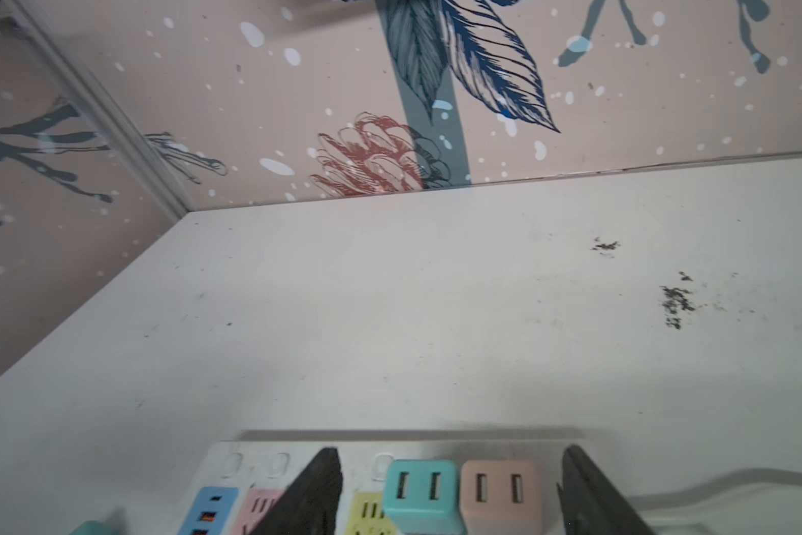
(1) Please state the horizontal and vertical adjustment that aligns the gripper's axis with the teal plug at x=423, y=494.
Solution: 1.3cm to the left, then 9.4cm down
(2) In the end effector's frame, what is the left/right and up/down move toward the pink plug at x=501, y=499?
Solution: 2.6cm to the right, then 8.7cm down
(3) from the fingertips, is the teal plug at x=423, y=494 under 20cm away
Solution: yep
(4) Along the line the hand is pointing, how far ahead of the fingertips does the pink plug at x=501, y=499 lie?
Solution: 4.2cm
